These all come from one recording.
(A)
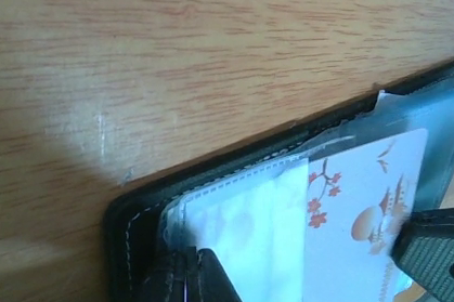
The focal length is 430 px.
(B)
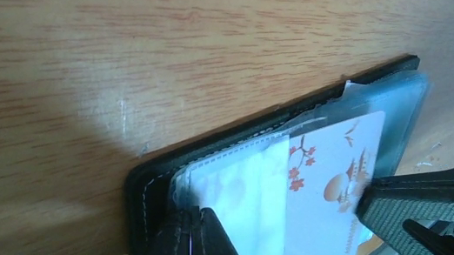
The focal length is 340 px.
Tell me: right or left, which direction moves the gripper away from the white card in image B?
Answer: left
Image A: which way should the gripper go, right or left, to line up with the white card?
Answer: right
